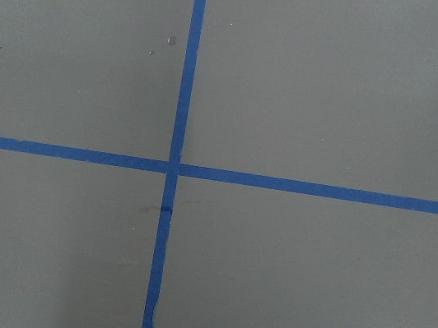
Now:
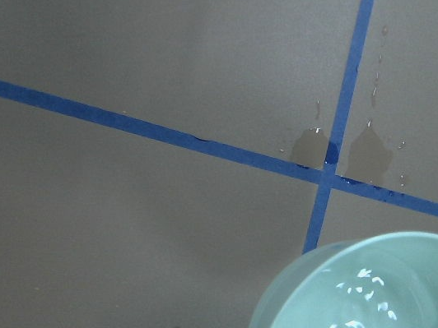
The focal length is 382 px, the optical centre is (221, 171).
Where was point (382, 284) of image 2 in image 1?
out of view
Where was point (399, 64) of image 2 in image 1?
out of view
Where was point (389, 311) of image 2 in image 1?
out of view
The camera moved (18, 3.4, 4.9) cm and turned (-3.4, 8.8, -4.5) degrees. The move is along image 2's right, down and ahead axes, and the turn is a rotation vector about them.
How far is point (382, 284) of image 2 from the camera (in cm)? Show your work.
Same point in image 1: out of view, so can't triangulate
Depth by eye: about 19.8 cm
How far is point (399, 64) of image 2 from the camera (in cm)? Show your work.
Same point in image 1: out of view, so can't triangulate
Depth by eye: about 31.6 cm
